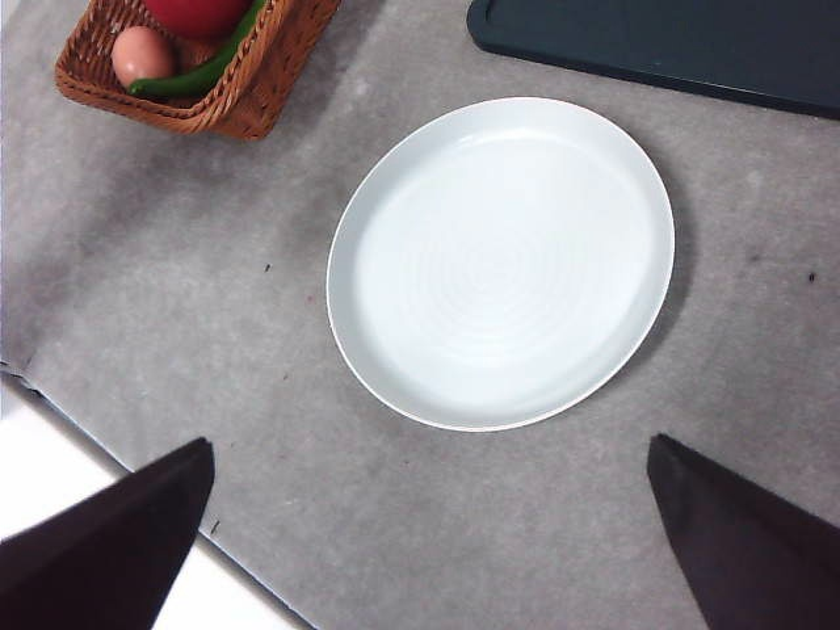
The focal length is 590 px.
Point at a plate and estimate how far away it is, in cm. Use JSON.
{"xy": [498, 263], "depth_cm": 32.1}
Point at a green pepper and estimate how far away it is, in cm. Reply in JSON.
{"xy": [204, 72], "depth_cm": 40.8}
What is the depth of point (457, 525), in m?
0.288
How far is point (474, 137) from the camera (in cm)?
34.8
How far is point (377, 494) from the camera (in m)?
0.309
